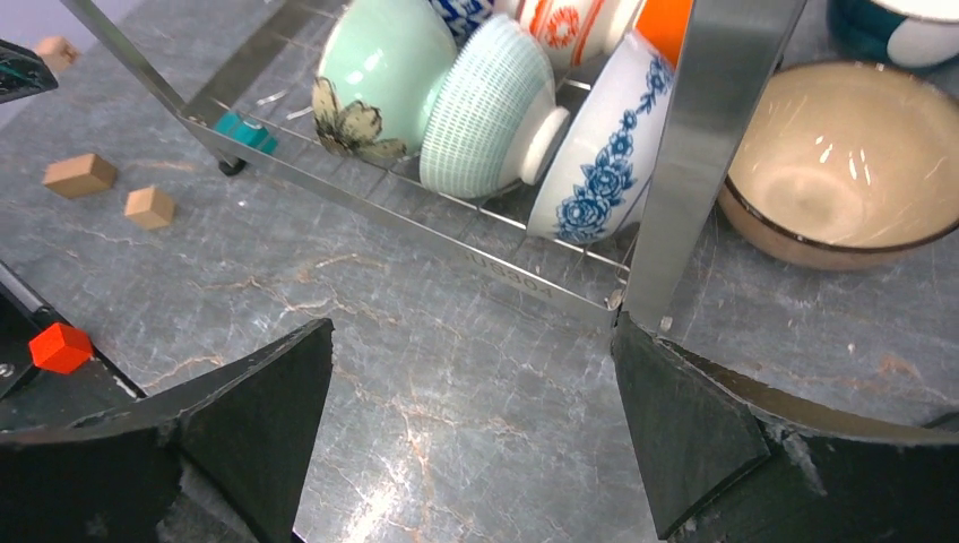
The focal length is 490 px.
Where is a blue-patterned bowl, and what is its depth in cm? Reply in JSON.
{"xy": [605, 158], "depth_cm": 21.5}
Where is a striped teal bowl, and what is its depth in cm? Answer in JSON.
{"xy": [487, 106], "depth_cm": 24.9}
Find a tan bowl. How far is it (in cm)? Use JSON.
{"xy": [837, 170], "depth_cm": 30.5}
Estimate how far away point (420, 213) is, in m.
0.382
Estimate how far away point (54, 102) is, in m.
0.552
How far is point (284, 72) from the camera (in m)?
0.493
